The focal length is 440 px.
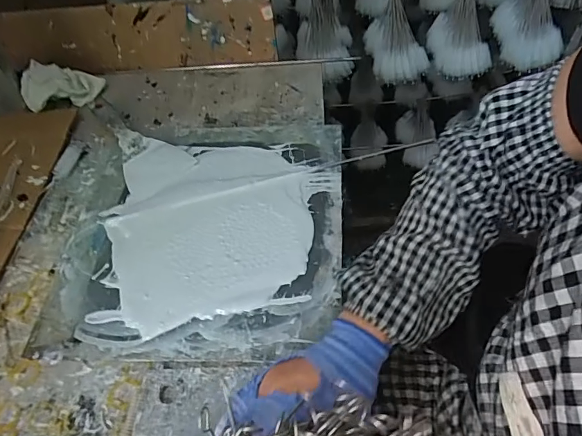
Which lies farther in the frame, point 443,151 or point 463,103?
point 463,103

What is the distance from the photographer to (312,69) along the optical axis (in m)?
0.736

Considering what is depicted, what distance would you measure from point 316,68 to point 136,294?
0.466 m

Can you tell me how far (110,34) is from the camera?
69.9cm

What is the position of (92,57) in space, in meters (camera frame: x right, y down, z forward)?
(-0.326, -0.264, 0.735)

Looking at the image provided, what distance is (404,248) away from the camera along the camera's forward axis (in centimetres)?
38.5

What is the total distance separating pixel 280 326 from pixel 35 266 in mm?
313

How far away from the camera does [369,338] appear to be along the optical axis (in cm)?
36.6

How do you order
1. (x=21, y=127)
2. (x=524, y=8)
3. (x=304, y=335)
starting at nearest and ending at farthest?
(x=304, y=335) → (x=21, y=127) → (x=524, y=8)

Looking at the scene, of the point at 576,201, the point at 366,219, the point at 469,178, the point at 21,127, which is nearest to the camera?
the point at 576,201

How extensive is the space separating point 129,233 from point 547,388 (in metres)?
0.470

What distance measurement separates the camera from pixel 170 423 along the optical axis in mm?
422

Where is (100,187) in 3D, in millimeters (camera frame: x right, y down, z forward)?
(-256, -41, 603)

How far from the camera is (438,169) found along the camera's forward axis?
399 millimetres

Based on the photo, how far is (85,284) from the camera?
51.7 centimetres

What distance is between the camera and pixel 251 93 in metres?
0.698

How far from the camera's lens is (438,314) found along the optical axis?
39.3 centimetres

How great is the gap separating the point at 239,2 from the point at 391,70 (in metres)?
0.373

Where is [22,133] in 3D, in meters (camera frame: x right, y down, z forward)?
(-0.391, -0.123, 0.656)

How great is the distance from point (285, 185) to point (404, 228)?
216 mm

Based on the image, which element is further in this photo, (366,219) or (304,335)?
(366,219)

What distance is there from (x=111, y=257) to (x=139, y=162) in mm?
142

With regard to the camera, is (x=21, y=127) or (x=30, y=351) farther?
(x=21, y=127)
